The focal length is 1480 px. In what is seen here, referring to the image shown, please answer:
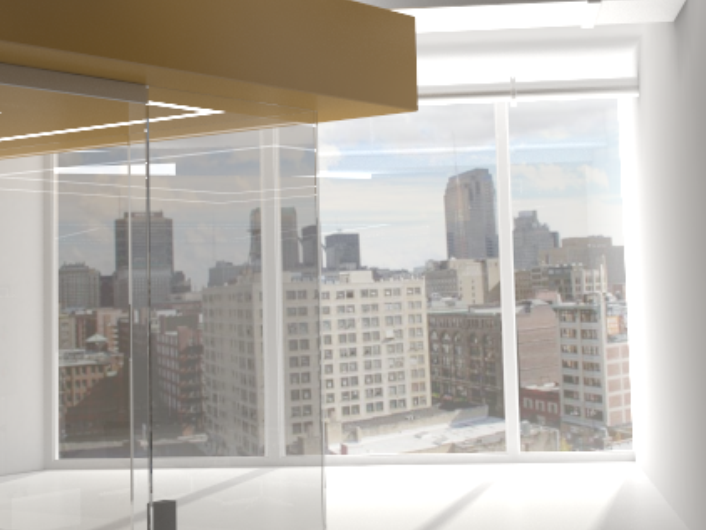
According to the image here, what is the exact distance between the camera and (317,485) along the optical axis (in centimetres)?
1043

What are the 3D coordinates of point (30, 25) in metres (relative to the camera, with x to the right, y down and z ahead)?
(-1.70, -1.26, 7.76)

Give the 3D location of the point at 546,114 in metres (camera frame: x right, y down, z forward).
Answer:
(2.33, -1.82, 17.83)

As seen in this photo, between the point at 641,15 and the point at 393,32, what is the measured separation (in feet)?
7.43

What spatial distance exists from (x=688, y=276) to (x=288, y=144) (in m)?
3.47

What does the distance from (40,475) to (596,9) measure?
5.50 metres

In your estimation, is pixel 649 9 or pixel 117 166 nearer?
pixel 117 166

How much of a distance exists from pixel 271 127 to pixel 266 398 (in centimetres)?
184

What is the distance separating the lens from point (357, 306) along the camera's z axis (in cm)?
1801

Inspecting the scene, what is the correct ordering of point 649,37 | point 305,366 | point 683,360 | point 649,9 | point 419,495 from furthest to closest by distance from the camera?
point 419,495, point 649,37, point 683,360, point 649,9, point 305,366

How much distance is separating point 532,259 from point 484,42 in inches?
149

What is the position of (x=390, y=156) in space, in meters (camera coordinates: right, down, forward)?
(0.46, -1.33, 18.01)

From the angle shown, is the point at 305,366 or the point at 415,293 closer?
the point at 305,366

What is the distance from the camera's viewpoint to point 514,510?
13712 mm

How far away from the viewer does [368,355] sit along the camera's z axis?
59.0 feet

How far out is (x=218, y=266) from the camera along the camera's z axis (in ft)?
31.7

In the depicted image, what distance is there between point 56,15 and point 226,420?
304 centimetres

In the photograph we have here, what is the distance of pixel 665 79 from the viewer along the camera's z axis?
12668 mm

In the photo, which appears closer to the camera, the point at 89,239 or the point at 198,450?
the point at 89,239

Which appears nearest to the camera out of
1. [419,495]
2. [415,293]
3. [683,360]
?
[683,360]

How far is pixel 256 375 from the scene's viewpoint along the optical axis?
9.94m

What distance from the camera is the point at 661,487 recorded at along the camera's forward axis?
47.7 ft

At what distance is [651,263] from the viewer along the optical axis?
14569 mm
